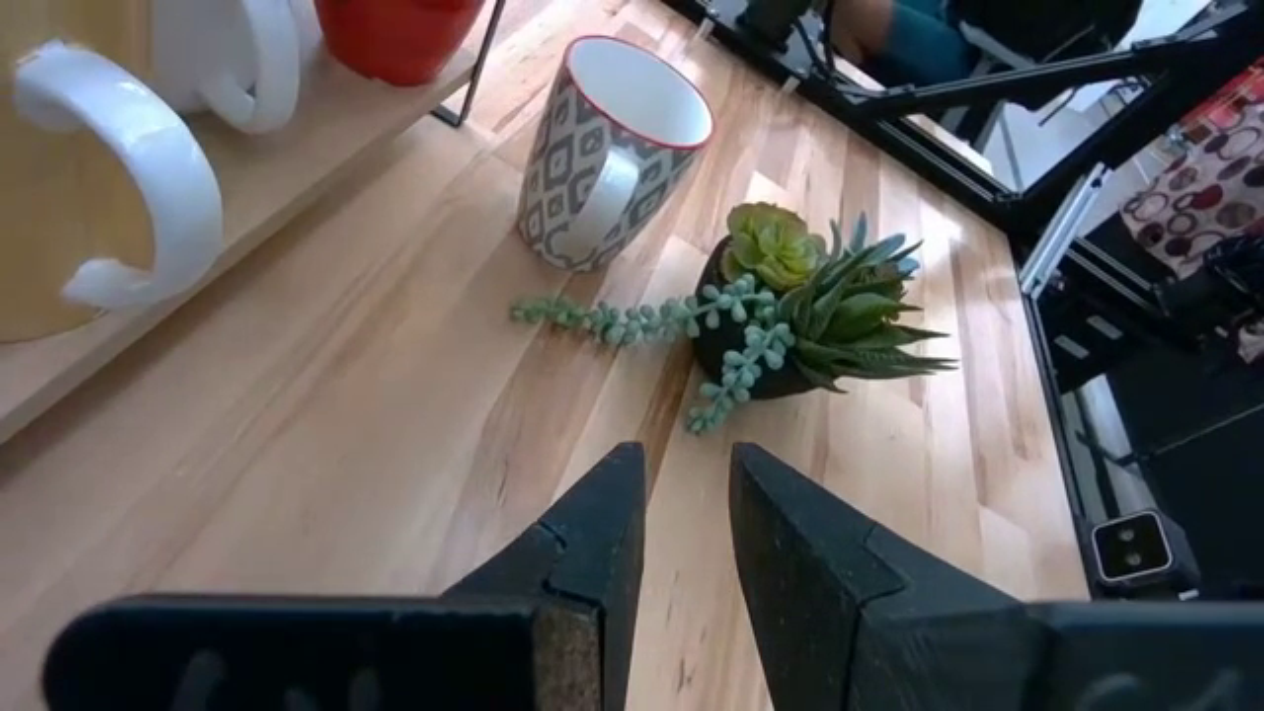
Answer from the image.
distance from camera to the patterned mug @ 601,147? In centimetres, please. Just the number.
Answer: 29.7
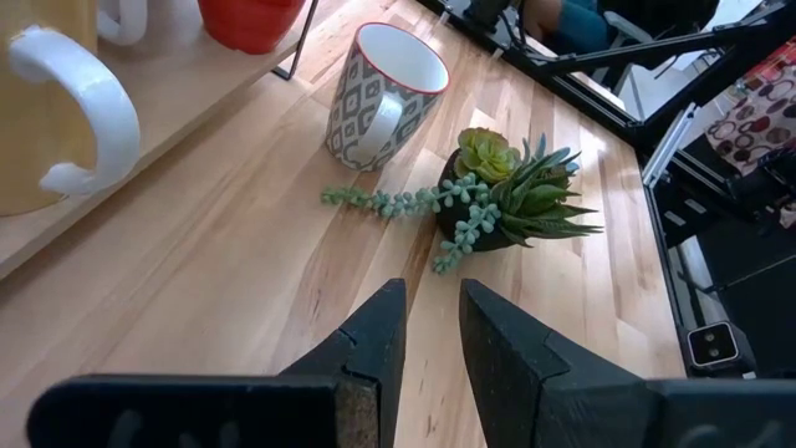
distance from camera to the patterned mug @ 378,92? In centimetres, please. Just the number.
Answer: 29.7
